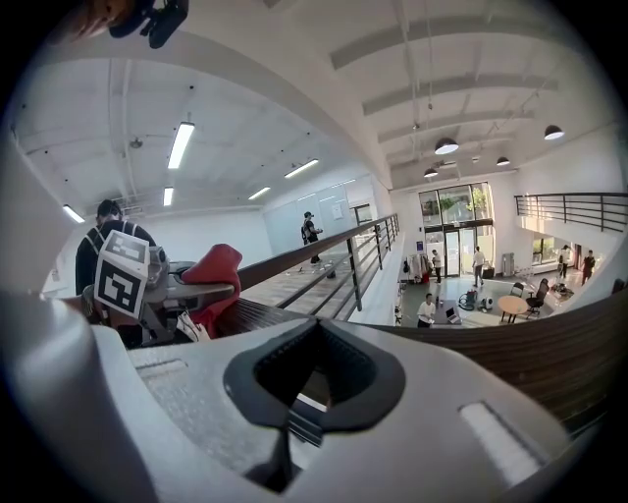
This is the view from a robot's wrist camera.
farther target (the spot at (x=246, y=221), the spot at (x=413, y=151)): The spot at (x=246, y=221).
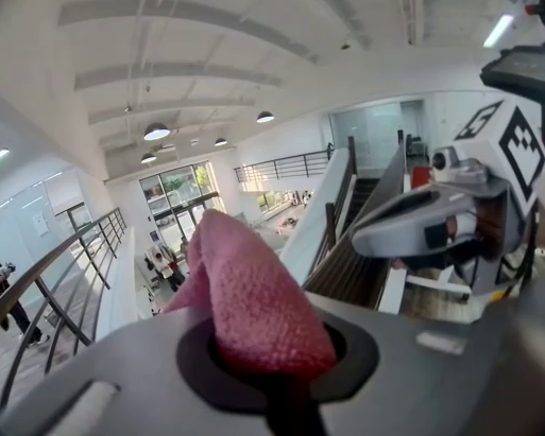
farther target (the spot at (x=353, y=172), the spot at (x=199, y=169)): The spot at (x=199, y=169).
